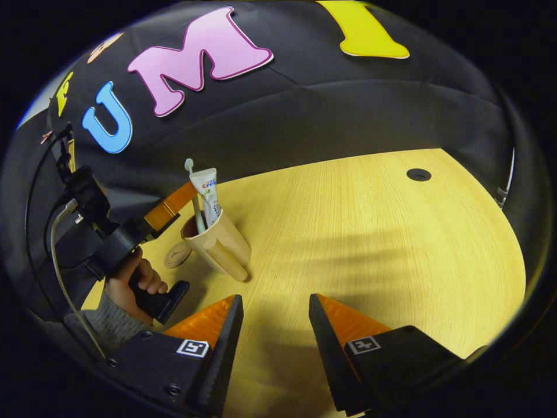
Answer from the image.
[INFO] closer to camera (the spot at 346,214 vs the spot at 180,165): spot at 346,214
[INFO] depth at the round brown coaster located at 177,254 (inches): 14.8
[INFO] the light wooden desktop located at 364,232 distance to camera (inches): 9.5
[INFO] line length the white toothpaste tube located at 207,194 to the round brown coaster located at 177,254 (inches): 9.6
